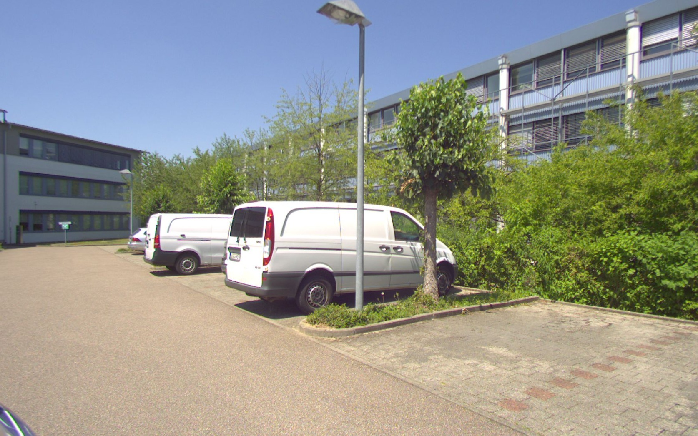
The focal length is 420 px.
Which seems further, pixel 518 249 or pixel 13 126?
pixel 13 126

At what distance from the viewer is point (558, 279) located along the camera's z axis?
27.7ft

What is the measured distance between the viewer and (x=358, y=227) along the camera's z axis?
6.09 m

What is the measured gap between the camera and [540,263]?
8.71 meters

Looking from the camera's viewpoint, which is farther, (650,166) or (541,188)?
(541,188)

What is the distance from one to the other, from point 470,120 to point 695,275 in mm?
4084

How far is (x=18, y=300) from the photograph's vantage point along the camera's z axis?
8.61 metres

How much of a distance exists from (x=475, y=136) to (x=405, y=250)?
8.35 feet

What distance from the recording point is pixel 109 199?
147 ft

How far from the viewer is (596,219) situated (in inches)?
320

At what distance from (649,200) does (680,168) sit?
0.80 metres

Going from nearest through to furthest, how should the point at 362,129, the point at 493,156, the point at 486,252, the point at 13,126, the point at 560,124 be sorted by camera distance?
the point at 362,129 → the point at 493,156 → the point at 486,252 → the point at 560,124 → the point at 13,126

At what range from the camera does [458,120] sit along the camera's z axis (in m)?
6.37

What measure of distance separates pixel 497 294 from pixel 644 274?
7.92 ft

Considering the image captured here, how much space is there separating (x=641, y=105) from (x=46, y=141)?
4478 centimetres

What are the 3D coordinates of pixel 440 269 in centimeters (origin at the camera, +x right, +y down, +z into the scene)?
(155, 86, 706)

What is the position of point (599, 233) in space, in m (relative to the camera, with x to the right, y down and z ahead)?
(5.35, 0.32, 8.88)

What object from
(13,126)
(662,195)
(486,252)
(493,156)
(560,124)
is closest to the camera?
(493,156)

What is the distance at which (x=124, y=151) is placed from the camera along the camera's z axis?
46.4m

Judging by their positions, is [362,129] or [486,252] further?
[486,252]

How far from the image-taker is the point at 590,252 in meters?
7.87

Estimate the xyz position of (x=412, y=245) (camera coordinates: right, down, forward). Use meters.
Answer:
(1.26, 0.53, 8.27)

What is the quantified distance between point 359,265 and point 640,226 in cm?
493
